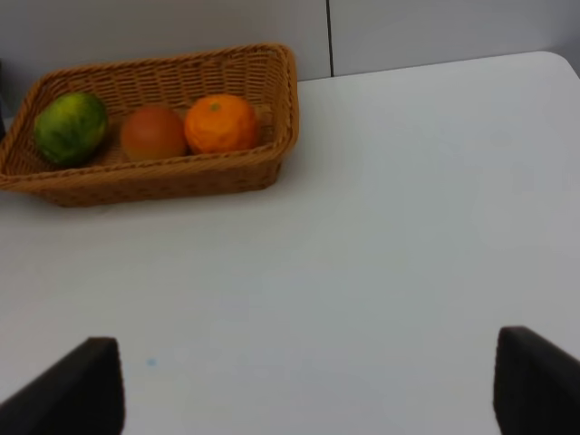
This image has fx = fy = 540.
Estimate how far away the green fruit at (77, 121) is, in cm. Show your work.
Actual span ≈ 8.5 cm
Edge pixels: (44, 155), (100, 100)
Span in the image = √((100 − 44)² + (155 − 100)²) = 78 px
Depth = focal length × actual span / span in the image = 540 × 8.5 / 78 = 58.8 cm
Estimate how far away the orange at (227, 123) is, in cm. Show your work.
Actual span ≈ 7.4 cm
Edge pixels: (185, 123), (257, 123)
Span in the image = 257 − 185 = 72 px
Depth = focal length × actual span / span in the image = 540 × 7.4 / 72 = 55.5 cm
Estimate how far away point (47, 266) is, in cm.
52.2
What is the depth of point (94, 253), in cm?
52.8
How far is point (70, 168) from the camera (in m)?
0.605
